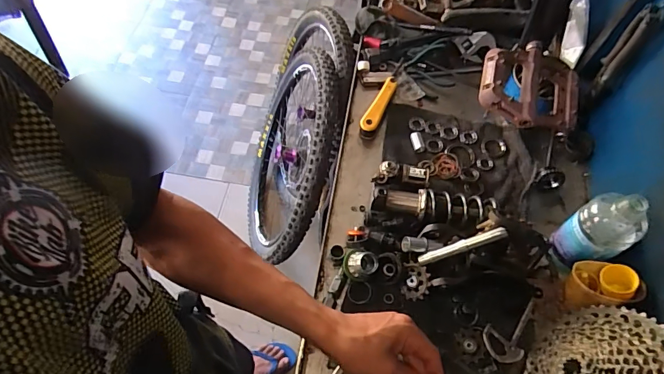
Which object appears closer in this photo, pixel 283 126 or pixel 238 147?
pixel 283 126

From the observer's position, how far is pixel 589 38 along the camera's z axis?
2.431 feet

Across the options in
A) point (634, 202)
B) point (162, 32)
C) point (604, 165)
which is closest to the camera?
point (634, 202)

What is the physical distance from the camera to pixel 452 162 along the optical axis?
2.367ft

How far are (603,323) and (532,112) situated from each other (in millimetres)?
281

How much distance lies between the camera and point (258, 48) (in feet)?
6.52

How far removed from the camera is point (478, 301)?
59.9cm

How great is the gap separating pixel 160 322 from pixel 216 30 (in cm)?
197.8

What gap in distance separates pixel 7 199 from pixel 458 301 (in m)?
0.54

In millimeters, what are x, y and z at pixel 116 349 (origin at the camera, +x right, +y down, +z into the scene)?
(-140, 105, 269)

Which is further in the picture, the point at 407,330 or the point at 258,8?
the point at 258,8

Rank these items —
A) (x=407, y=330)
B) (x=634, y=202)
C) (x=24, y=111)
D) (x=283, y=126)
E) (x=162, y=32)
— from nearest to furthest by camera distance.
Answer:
(x=24, y=111) → (x=407, y=330) → (x=634, y=202) → (x=283, y=126) → (x=162, y=32)

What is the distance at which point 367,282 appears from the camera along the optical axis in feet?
1.98

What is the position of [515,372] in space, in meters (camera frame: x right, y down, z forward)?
(0.251, 0.253, 0.568)

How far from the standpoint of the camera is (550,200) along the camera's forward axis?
70.5 cm

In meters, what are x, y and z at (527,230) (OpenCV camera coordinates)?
(0.266, 0.059, 0.566)

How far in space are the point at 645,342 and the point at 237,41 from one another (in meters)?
1.97

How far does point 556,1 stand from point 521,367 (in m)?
0.46

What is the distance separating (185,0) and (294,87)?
1.11 m

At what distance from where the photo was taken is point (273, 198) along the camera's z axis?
154.2cm

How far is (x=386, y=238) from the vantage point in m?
0.63

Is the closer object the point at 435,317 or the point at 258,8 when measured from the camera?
the point at 435,317

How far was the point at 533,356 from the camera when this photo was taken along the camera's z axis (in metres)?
0.56
